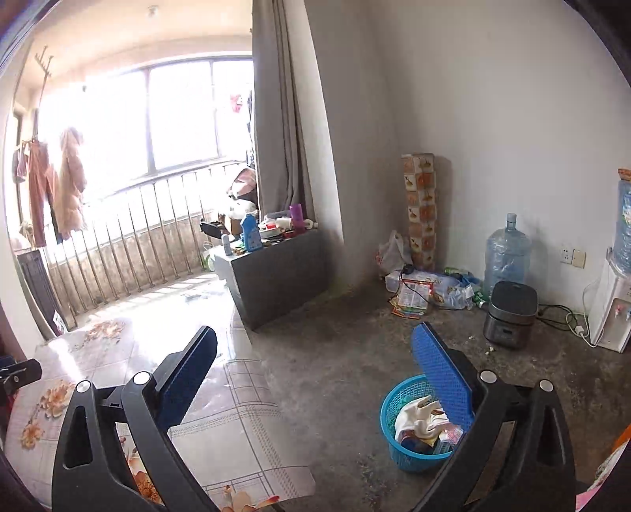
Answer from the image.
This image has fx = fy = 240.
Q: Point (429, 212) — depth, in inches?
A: Depth: 51.3 in.
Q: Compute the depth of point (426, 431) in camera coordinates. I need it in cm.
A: It's about 37.7 cm away.
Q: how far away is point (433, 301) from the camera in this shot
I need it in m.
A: 1.124 m.
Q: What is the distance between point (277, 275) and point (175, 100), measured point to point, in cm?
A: I'd say 227.1 cm.
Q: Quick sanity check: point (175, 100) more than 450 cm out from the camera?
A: no
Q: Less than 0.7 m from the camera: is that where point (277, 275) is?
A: no
